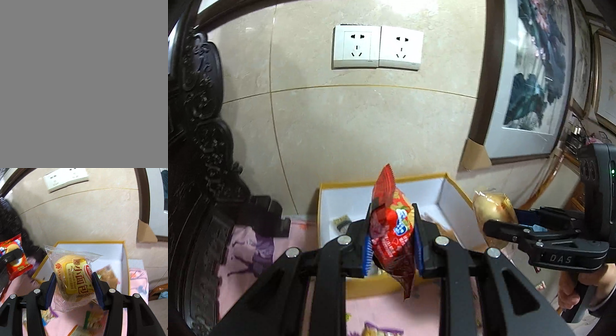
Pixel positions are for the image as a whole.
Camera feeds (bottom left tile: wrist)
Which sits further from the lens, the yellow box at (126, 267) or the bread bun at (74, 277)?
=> The yellow box
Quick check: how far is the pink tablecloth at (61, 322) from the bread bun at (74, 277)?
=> Approximately 10.5 in
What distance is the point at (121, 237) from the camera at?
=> Approximately 14.0 in
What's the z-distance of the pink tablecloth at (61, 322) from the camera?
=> Approximately 9.1 in
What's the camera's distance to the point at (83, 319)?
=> Approximately 9.3 in
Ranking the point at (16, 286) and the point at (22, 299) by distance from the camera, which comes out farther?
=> The point at (16, 286)
